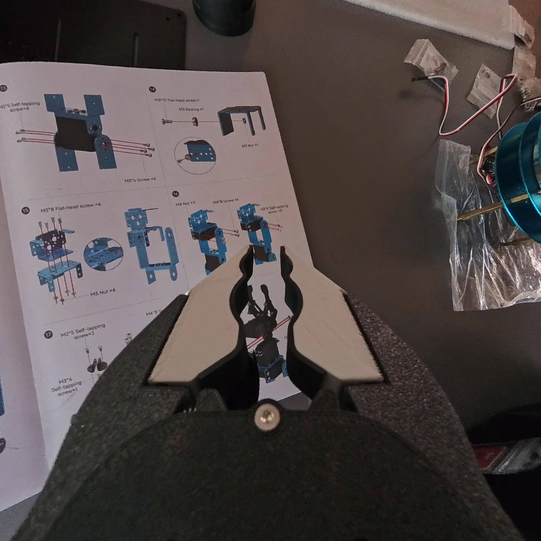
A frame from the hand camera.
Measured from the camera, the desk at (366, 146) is 23 centimeters away.
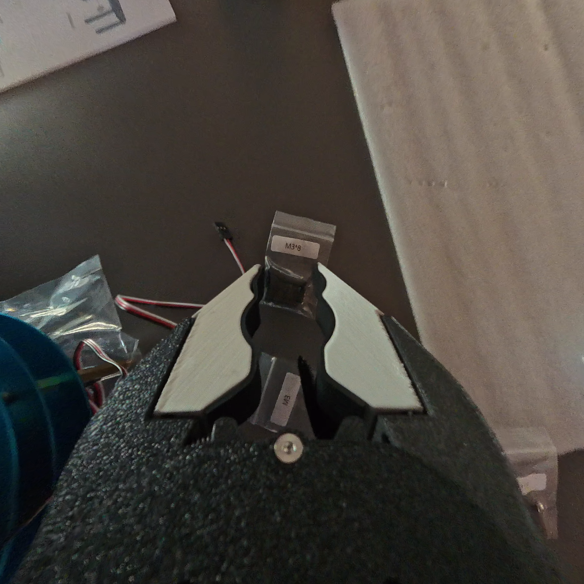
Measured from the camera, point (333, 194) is 16 centimeters away.
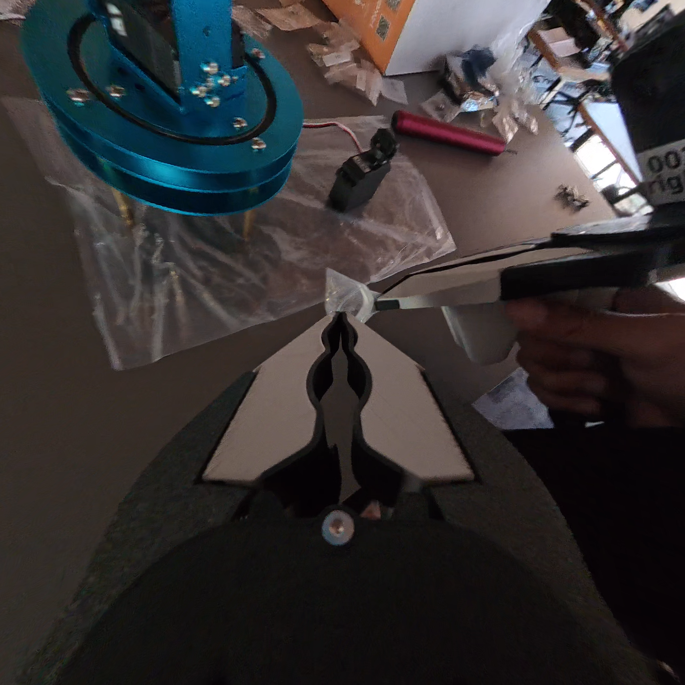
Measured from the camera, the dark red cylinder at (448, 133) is 33 centimeters away.
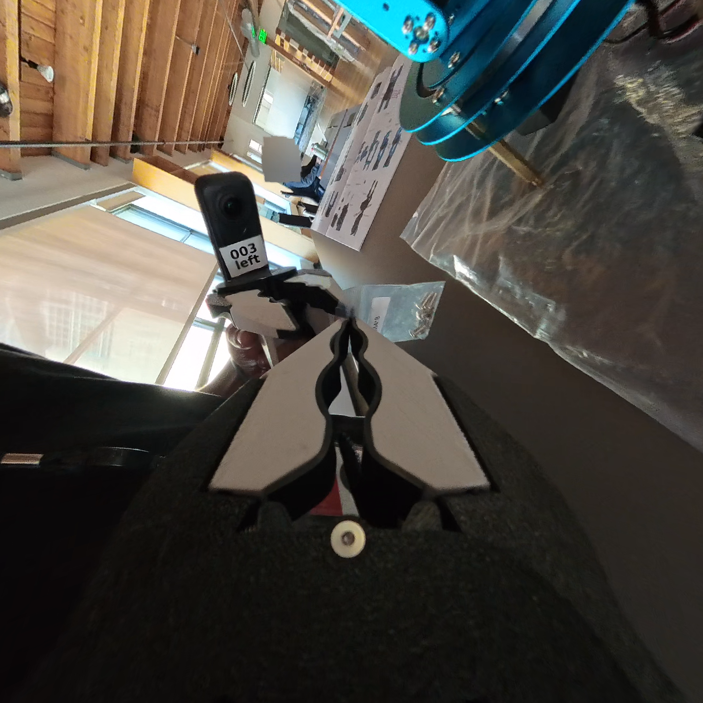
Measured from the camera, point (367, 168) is 45 centimeters away.
